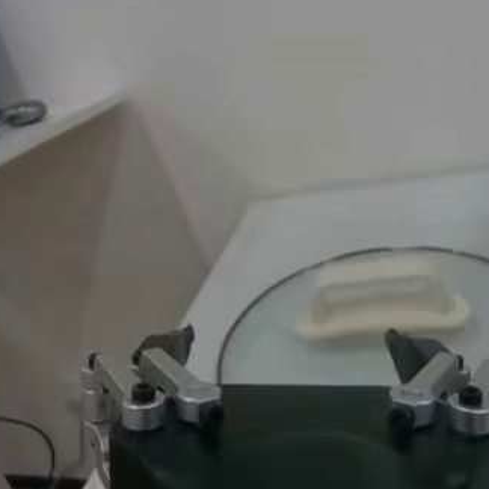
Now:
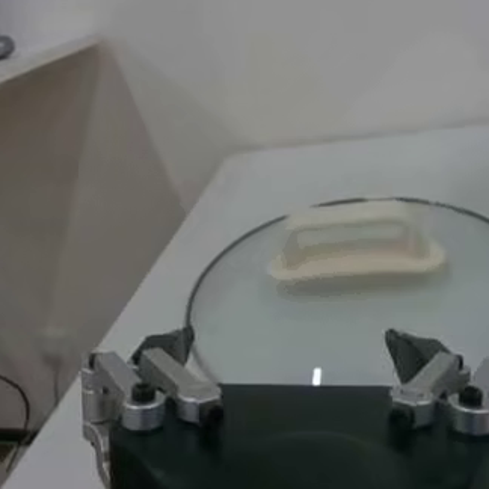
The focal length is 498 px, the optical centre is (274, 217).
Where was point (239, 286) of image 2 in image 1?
[267, 341]
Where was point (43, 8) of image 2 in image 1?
[71, 70]
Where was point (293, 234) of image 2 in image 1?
[321, 291]
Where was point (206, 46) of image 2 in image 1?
[226, 100]
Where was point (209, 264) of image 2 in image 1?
[236, 319]
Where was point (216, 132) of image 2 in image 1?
[238, 181]
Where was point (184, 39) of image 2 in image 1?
[206, 95]
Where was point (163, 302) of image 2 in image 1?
[194, 358]
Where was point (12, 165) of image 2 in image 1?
[41, 217]
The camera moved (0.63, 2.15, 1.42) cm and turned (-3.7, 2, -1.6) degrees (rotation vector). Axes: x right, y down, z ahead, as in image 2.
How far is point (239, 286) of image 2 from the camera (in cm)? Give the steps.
In image 1: (267, 341)
Lens distortion: small
Corrected for the turn = (267, 341) rotated by (3.7, -2, 1.6) degrees = (247, 307)
Shift in y = 307 - 286 = 21 px
Pixels from centre = 307 - 217 = 90 px
Depth = (focal length × move down - pixels from centre × move ahead) / shift = (498 × 2.15 - 90 × 1.42) / 21 = (1070.7 - 127.8) / 21 = 942.9 / 21 = 44.9 cm
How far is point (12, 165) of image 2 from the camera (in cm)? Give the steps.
In image 1: (41, 217)
Lens distortion: small
Corrected for the turn = (41, 217) rotated by (3.7, -2, 1.6) degrees = (19, 178)
Shift in y = 178 - 165 = 13 px
Pixels from centre = 178 - 217 = -39 px
Depth = (focal length × move down - pixels from centre × move ahead) / shift = (498 × 2.15 - (-39) × 1.42) / 13 = (1070.7 - (-55.38)) / 13 = 1126.08 / 13 = 86.6 cm
